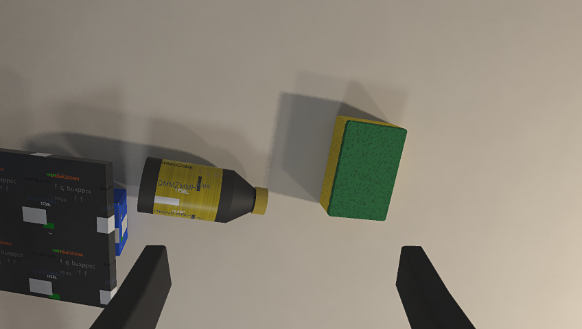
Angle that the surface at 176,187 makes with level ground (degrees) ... 22
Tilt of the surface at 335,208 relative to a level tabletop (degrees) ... 0
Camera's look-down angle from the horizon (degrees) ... 71
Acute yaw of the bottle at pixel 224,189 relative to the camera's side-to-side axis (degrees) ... 13
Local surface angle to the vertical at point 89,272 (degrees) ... 70
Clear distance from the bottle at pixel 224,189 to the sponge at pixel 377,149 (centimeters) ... 7
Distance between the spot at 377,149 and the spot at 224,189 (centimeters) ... 17
